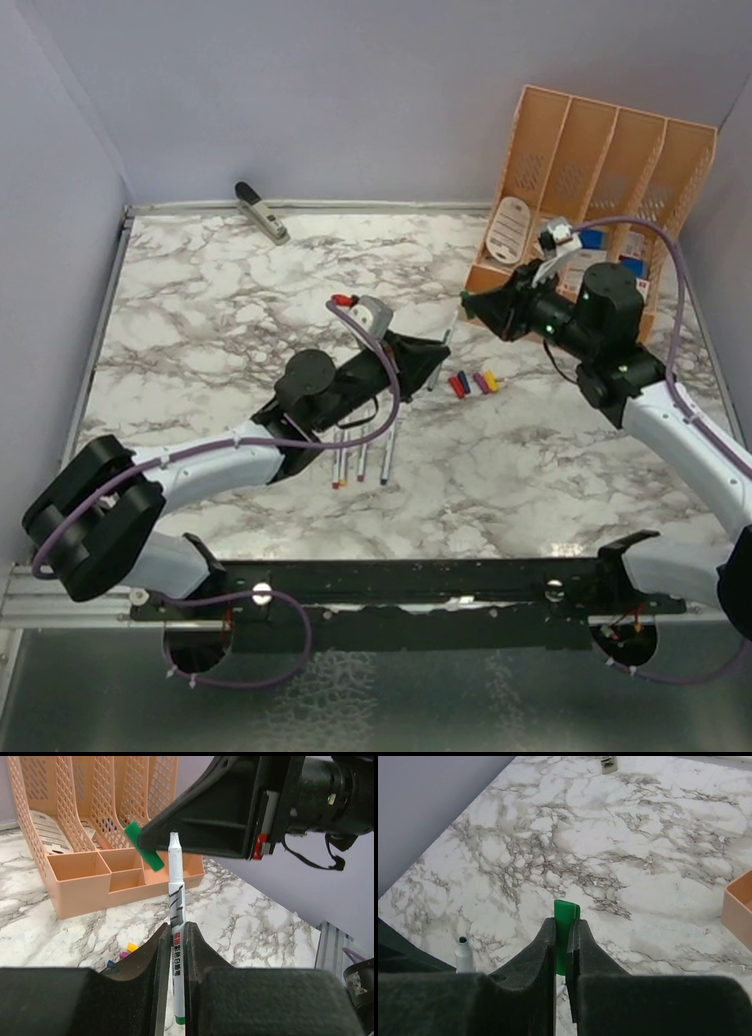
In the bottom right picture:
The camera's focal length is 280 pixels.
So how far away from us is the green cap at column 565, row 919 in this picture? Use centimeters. Approximately 14.5 centimeters.
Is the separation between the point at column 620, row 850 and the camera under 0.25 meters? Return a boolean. False
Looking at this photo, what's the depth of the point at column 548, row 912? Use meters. Approximately 0.471 meters.
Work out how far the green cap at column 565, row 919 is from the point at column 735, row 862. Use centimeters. Approximately 34.4 centimeters.
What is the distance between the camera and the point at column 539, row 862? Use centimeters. Approximately 53.3 centimeters.
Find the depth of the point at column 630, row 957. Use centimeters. Approximately 37.9 centimeters.
